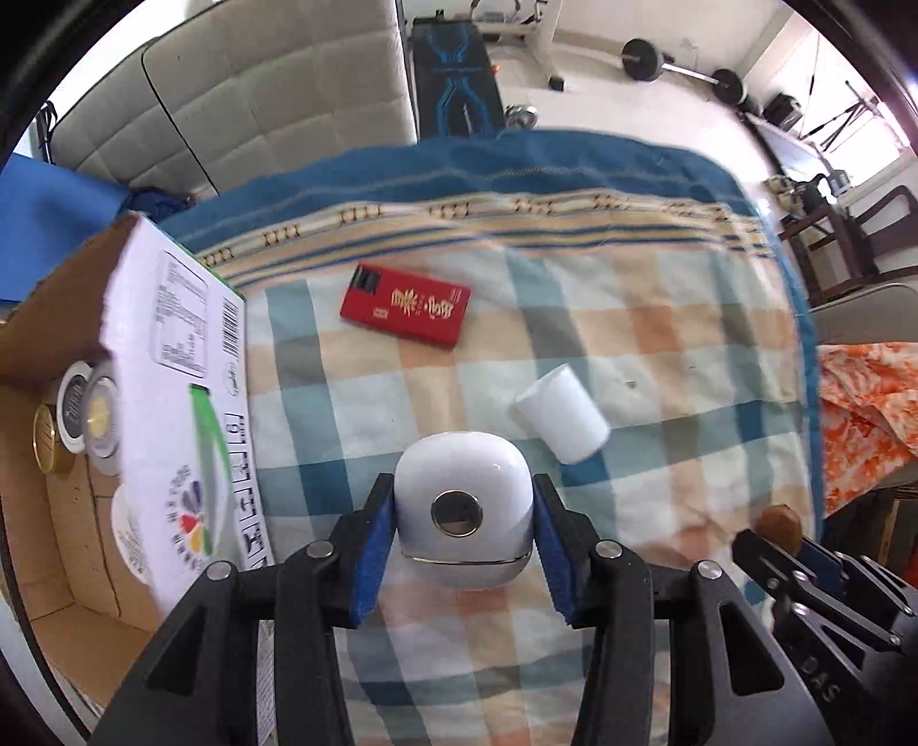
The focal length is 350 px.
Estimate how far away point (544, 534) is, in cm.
9.4
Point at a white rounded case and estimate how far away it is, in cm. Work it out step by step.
Location: (462, 505)
Edges: (396, 510), (532, 510)
Apparent span = 532 - 396 = 136 px
Physical span ≈ 4.2 cm
Distance from the camera = focal length × physical span / apparent span = 350 × 4.2 / 136 = 10.8 cm
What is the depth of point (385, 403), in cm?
18.7
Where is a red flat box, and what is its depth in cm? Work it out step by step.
Location: (405, 310)
Edges: (397, 335), (412, 273)
Apparent span = √((412 - 397)² + (335 - 273)²) = 64 px
Physical span ≈ 3.6 cm
Distance from the camera = focal length × physical span / apparent span = 350 × 3.6 / 64 = 19.7 cm
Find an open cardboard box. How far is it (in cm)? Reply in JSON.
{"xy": [172, 402], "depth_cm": 10.8}
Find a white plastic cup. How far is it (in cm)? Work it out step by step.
Location: (561, 414)
Edges: (538, 436), (592, 398)
Apparent span = √((592 - 538)² + (436 - 398)²) = 66 px
Physical span ≈ 3.4 cm
Distance from the camera = focal length × physical span / apparent span = 350 × 3.4 / 66 = 18.0 cm
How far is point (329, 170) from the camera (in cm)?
19.3
